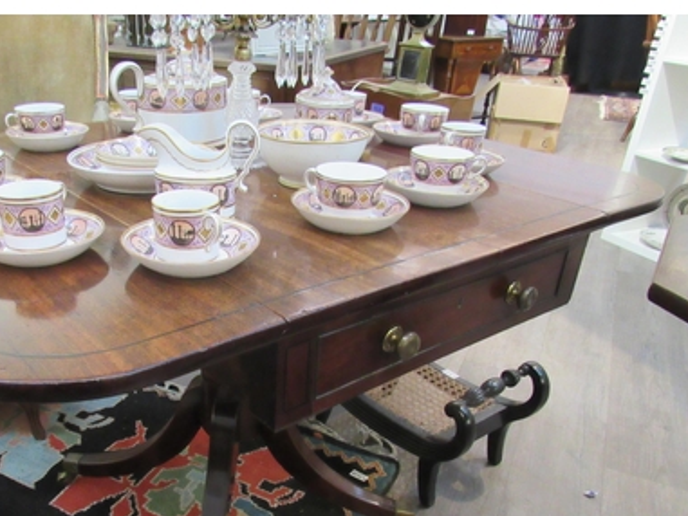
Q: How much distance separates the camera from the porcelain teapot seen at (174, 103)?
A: Around 113 cm.
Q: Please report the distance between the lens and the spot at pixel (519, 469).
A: Around 158 cm.
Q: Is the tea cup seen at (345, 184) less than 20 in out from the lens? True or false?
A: False.
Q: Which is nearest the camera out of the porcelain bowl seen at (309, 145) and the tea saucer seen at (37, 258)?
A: The tea saucer.
